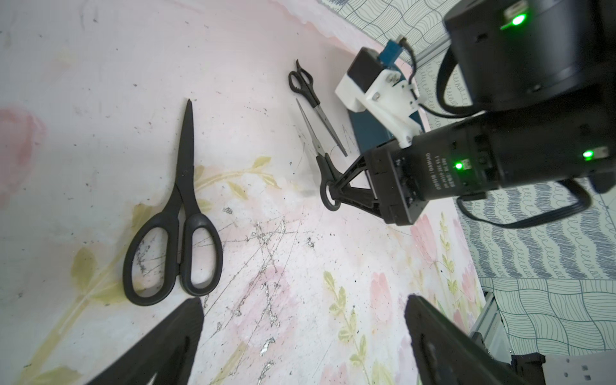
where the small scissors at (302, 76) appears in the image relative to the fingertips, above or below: above
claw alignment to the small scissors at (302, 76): 0.2 cm left, 8.0 cm up
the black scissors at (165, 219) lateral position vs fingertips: 11.3 cm left
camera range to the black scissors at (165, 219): 17.7 cm
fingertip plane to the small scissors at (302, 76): 31.1 cm
